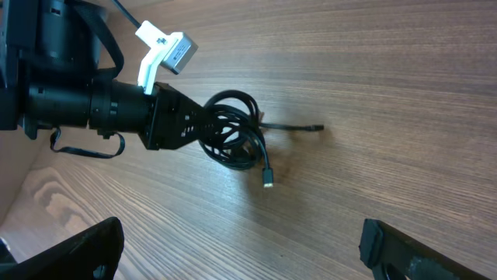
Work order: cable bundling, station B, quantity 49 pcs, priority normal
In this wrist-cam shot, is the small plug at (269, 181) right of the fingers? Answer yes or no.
yes
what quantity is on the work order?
49 pcs
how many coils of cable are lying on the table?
Just one
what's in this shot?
A black robot arm with a white bracket reaches toward a coiled black cable on a wooden tabletop, with dark gripper tips at the bottom corners.
